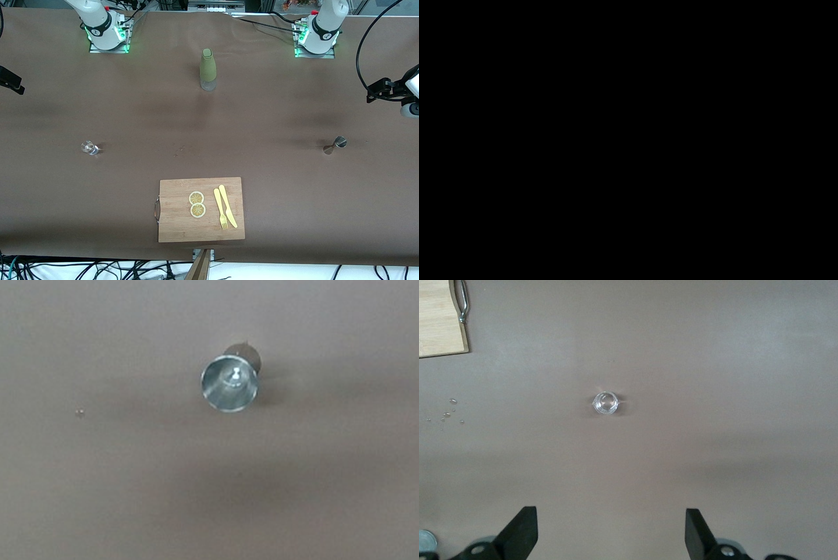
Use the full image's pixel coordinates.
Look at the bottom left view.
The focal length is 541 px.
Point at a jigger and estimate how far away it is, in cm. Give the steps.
Position in the image: (231, 381)
Edge pixels: (215, 359), (253, 398)
Apparent size = √((253 − 215)² + (398 − 359)²) = 54 px
True size ≈ 4.6 cm
Distance from the camera = focal length × true size ÷ apparent size = 541 × 4.6 ÷ 54 = 46.1 cm
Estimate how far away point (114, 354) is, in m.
0.56
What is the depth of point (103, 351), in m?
0.56
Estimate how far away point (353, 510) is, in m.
0.60
